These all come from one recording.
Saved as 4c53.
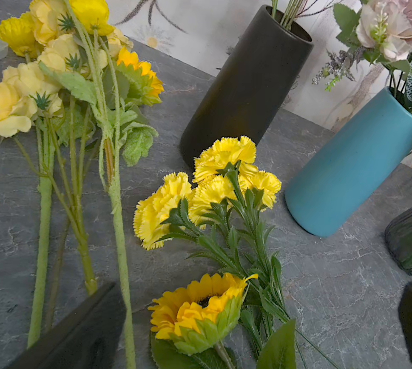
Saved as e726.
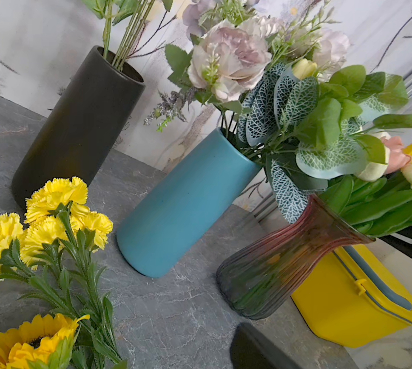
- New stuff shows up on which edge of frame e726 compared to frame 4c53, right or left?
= right
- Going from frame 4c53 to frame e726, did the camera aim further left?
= no
